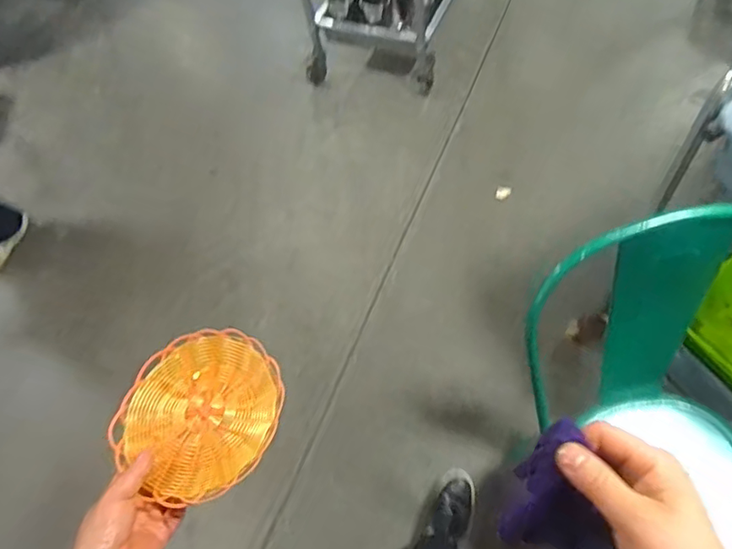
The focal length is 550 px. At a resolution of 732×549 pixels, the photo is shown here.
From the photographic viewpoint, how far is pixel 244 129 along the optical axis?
2.10m

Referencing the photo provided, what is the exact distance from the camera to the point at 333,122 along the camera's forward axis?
2112mm

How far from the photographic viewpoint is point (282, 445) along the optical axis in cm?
147.9

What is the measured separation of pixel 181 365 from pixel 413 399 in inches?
37.45

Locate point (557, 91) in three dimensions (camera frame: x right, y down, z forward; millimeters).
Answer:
(674, -643, 1900)

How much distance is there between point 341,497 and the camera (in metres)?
1.41

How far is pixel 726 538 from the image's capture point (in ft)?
2.84

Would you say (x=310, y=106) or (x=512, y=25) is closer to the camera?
(x=310, y=106)

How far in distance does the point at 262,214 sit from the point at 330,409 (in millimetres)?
717

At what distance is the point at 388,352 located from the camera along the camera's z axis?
1586 mm

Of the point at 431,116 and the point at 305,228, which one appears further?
the point at 431,116

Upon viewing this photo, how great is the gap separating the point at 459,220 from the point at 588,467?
1516 millimetres

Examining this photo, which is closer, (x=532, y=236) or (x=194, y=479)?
(x=194, y=479)

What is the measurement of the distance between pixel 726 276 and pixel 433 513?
0.98 m

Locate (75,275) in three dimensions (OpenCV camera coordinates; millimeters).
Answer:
(-1008, 4, 1977)

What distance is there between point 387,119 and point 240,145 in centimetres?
55.3

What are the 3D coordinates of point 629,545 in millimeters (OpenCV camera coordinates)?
(151, 155, 308)

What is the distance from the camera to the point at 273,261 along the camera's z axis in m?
1.78

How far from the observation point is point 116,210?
77.04 inches

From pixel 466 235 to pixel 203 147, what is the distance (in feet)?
3.31

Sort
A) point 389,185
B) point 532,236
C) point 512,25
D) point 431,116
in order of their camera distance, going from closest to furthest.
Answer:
point 532,236 < point 389,185 < point 431,116 < point 512,25

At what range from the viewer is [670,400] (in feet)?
3.29

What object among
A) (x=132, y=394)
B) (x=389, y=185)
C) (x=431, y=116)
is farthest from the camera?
(x=431, y=116)
